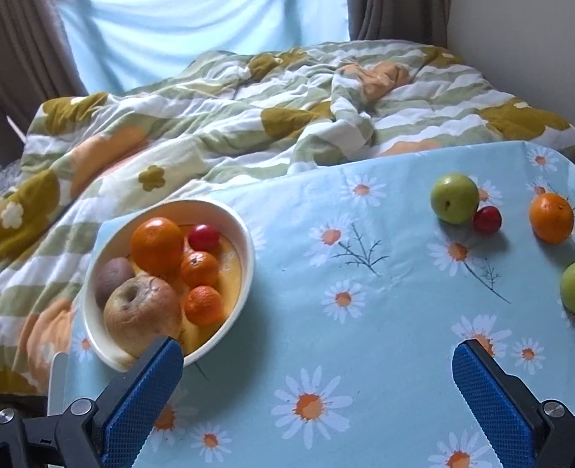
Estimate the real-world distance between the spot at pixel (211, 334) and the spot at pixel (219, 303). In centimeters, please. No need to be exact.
About 3 centimeters.
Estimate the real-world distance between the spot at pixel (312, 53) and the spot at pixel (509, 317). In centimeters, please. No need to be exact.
About 117 centimeters.
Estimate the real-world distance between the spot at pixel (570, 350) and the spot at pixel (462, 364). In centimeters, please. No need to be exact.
About 24 centimeters.
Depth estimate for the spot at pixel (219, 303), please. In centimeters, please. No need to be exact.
Its depth is about 28 centimeters.
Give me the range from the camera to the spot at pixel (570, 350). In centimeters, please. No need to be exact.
Approximately 20 centimeters.
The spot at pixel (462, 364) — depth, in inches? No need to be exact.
4 inches.
